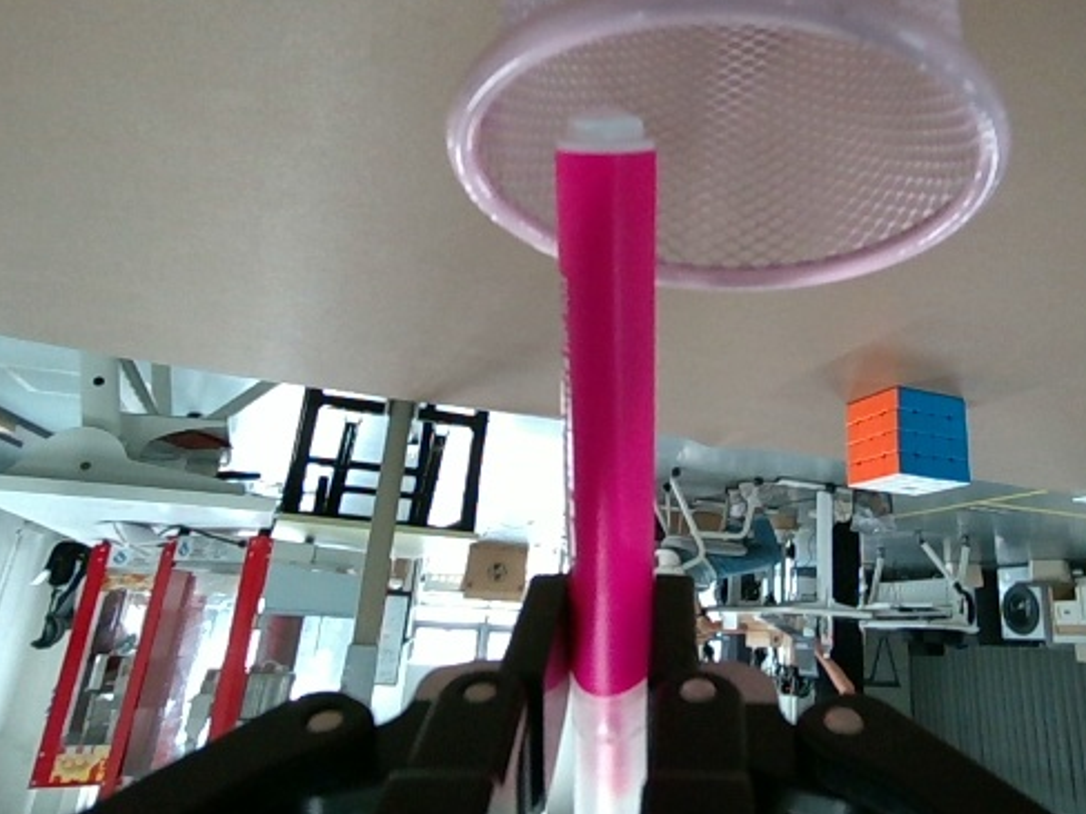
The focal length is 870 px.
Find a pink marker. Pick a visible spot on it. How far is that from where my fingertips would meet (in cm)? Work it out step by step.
Where the fingertips would meet: pixel (609, 624), depth ≈ 16.4 cm
Pink marker: pixel (604, 154), depth ≈ 10.1 cm
Ahead = object depth - fingertip depth = 10.1 - 16.4 = -6.3 cm
Right of the fingertips ≈ 0.3 cm
Down from the fingertips ≈ -7.9 cm
Distance = √(ahead² + right² + down²) = √((-6.3)² + 0.3² + (-7.9)²) = 10.1 cm
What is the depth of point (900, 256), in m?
0.16
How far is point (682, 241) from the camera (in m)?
0.18
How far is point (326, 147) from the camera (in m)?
0.32
